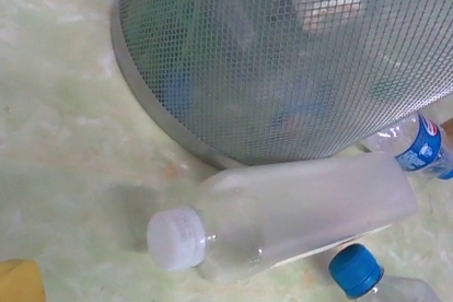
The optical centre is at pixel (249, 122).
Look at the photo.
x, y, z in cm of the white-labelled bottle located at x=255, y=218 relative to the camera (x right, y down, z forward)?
0.3, 5.2, 23.2
